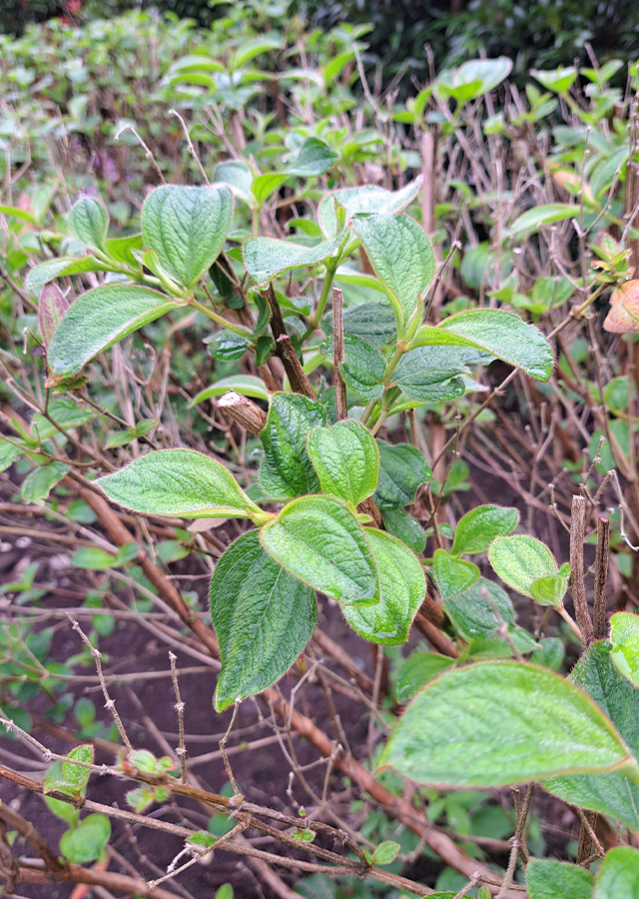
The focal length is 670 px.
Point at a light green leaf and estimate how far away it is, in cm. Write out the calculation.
Pixel: (257, 618)
Edge pixels: (255, 694), (257, 532)
Size in the image = sqrt((257 - 255)^2 + (694 - 532)^2) = 162 px
Actual size ≈ 6.1 cm
Distance from the camera = focal length * actual size / size in the image = 670 * 6.1 / 162 = 25.2 cm
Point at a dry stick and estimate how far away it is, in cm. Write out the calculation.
Pixel: (578, 566)
Edge pixels: (576, 496), (586, 644)
Size in the image = sqrt((586 - 576)^2 + (644 - 496)^2) = 148 px
Actual size ≈ 5.9 cm
Distance from the camera = focal length * actual size / size in the image = 670 * 5.9 / 148 = 26.7 cm
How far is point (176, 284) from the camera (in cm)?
31.9
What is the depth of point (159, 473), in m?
0.243
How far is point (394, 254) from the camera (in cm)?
27.7
